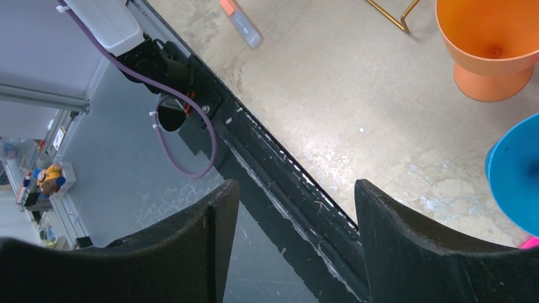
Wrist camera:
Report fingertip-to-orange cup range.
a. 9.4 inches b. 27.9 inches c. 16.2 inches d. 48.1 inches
a. 9.4 inches
